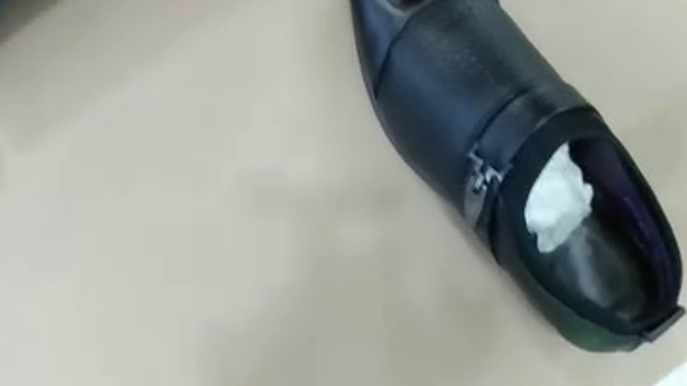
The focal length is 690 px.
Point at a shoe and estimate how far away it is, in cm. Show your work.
Pixel: (479, 114)
Edge pixels: (439, 193), (564, 84)
Span in the image = √((564 − 439)² + (193 − 84)²) = 166 px
Physical span ≈ 8.7 cm
Depth = focal length × physical span ÷ span in the image = 690 × 8.7 ÷ 166 = 36.2 cm
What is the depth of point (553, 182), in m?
0.363
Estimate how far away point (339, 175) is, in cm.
38.9
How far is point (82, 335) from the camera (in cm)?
36.5
